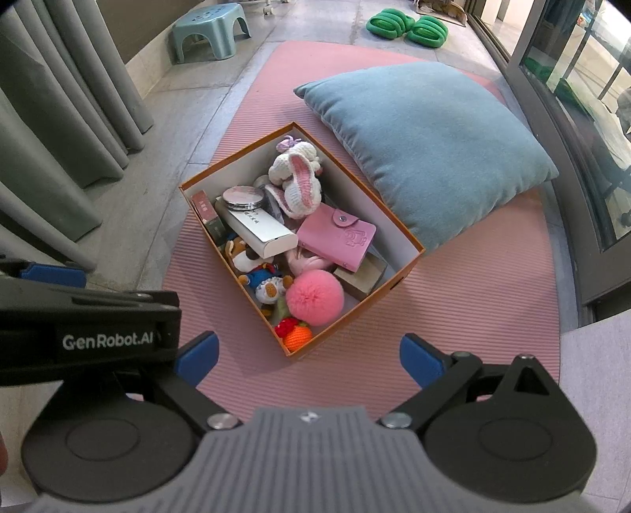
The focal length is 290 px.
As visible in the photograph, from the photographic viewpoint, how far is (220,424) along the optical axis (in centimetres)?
5.3

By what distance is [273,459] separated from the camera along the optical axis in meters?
0.044

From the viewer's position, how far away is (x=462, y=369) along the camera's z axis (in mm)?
77

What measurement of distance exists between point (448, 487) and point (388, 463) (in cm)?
1.2

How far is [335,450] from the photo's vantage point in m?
0.047

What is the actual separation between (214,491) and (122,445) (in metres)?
0.023

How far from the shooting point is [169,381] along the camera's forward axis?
0.068 m

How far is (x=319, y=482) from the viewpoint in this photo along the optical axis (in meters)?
0.039

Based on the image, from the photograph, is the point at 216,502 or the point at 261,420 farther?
the point at 261,420

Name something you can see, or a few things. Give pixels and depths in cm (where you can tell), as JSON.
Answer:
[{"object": "long white case", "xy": [260, 233]}, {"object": "orange box", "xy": [347, 315]}, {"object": "round compact", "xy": [243, 197]}, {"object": "pink pompom", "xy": [314, 297], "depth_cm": 38.8}, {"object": "crocheted white bunny", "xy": [296, 177]}, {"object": "blue-grey cushion", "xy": [429, 150]}]

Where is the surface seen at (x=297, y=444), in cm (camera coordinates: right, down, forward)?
(-0.5, 3.5, 4.9)

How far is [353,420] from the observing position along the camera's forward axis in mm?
56

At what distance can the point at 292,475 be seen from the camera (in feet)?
0.132

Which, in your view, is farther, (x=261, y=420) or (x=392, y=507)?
(x=261, y=420)

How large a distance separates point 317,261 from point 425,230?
0.175 m

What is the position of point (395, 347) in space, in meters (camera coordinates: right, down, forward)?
(0.118, 0.127, 0.434)

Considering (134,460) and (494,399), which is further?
(494,399)
